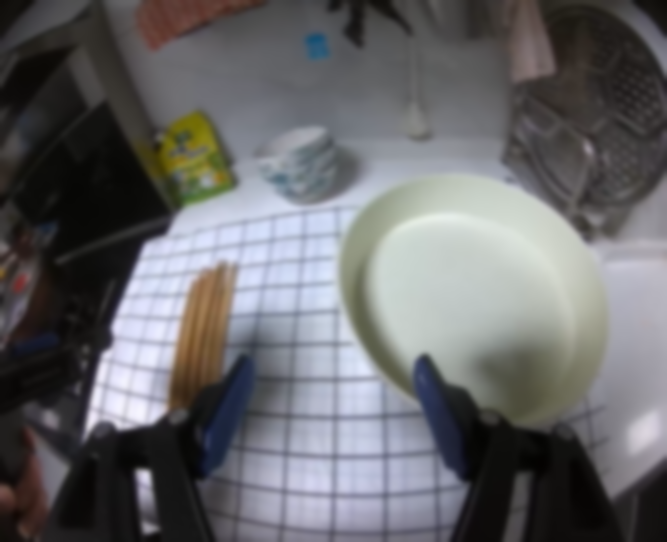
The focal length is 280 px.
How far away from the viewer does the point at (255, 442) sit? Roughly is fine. 231 mm.
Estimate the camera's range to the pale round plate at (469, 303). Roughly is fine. I'd say 265 mm.
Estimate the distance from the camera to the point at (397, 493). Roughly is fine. It's 184 mm away.
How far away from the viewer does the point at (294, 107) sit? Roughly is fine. Estimated at 419 mm.
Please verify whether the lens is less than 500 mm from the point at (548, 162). Yes.
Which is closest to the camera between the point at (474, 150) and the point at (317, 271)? Looks like the point at (317, 271).
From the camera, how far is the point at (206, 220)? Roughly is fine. The point at (206, 220) sits about 470 mm away.
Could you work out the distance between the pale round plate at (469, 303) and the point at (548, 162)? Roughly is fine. Roughly 291 mm.
